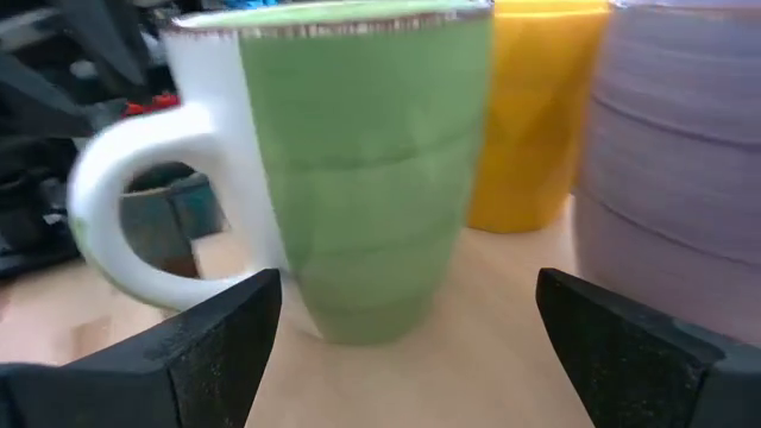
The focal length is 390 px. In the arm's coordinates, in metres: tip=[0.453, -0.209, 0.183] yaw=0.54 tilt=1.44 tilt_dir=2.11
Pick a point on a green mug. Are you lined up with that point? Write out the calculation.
Green mug: pixel (369, 167)
Spot straight below the gripper: (415, 282)
Offset right in the picture ≈ -0.010 m
Offset up in the picture ≈ -0.001 m
Picture right, in the arm's axes = (cos(yaw), sin(yaw)) = (cos(0.54), sin(0.54)) = (0.858, 0.514)
Picture up, in the arm's axes = (-sin(yaw), cos(yaw)) = (-0.514, 0.858)
Move = offset right · picture right + offset up · picture up = -0.010 · (0.858, 0.514) + (-0.001) · (-0.514, 0.858) = (-0.008, -0.006) m
Target = tip + move = (0.453, -0.209) + (-0.008, -0.006) = (0.445, -0.215) m
Distance to move = √((-0.008)² + (-0.006)²) = 0.010 m
Lined up (within 0.02 m)? 0.010 < 0.02, so yes
